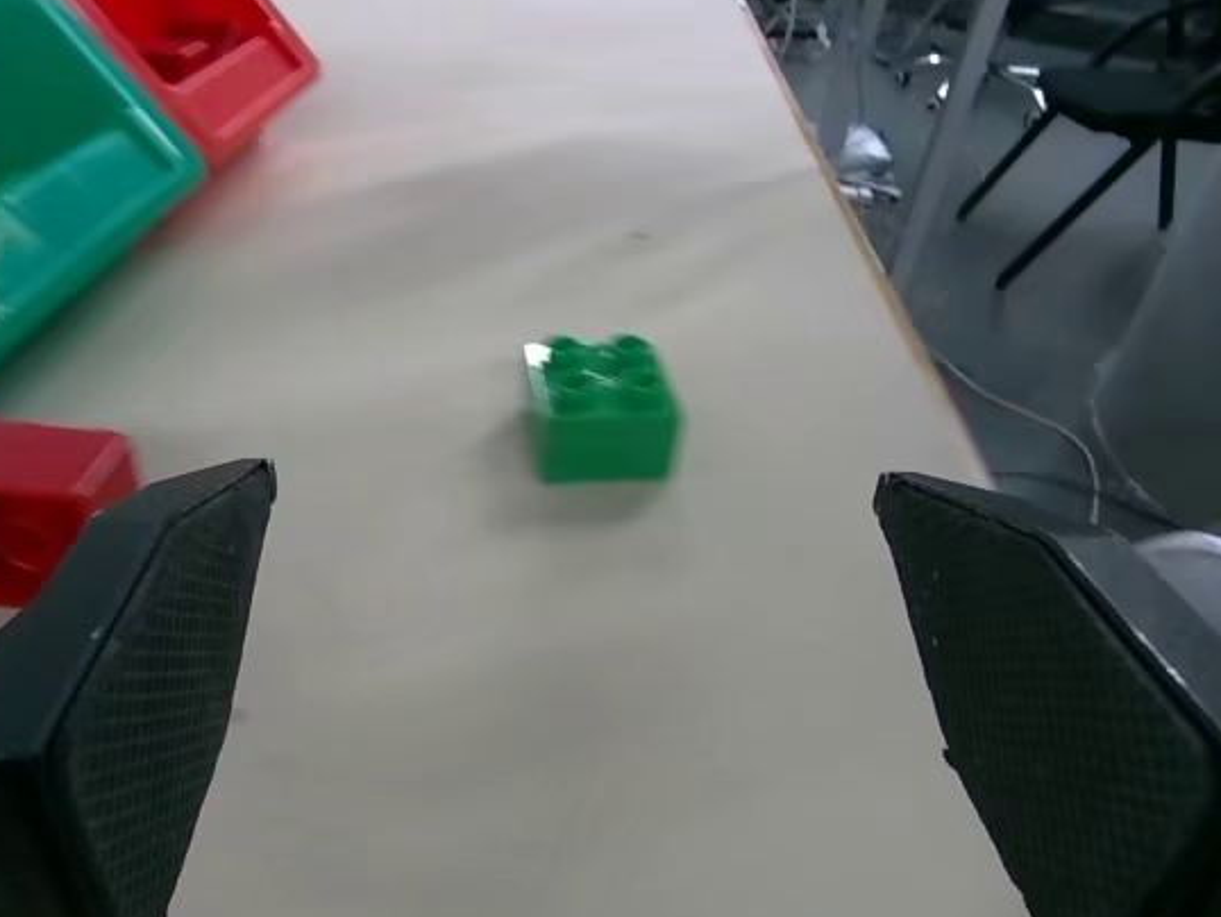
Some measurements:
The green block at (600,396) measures 3.4 centimetres across.
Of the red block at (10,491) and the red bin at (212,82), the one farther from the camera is the red bin.
